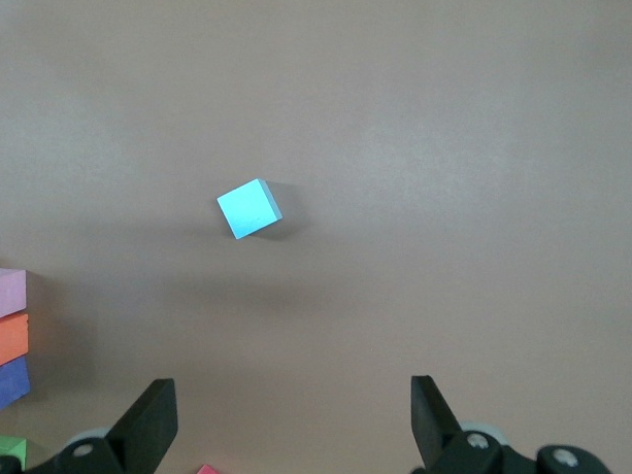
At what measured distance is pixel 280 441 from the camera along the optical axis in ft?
1.980

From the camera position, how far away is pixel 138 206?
58.0 centimetres

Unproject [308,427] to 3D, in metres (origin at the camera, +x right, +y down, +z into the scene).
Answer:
(-0.011, 0.286, 0.598)

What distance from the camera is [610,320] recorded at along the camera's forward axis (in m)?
0.555

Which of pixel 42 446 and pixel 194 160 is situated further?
pixel 42 446

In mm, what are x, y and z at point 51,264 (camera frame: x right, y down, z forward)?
(-397, 41, 598)

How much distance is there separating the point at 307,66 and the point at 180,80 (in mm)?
180

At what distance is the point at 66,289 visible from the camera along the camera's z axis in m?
0.600

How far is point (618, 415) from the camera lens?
568 millimetres

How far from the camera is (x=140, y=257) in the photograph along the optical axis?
0.588 meters

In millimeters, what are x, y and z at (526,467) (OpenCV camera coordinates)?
(54, 59, 100)

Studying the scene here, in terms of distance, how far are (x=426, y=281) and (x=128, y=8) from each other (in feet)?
1.863

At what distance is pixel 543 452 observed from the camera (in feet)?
0.322

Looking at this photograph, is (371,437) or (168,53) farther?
(371,437)

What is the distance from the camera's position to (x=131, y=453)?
0.378 ft

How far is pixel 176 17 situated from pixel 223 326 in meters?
0.443

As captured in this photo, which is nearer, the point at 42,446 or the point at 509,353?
the point at 509,353

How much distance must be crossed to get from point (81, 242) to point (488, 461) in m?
0.631

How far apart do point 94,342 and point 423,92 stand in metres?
0.605

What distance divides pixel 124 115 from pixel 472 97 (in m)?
0.488

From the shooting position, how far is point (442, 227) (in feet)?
1.827
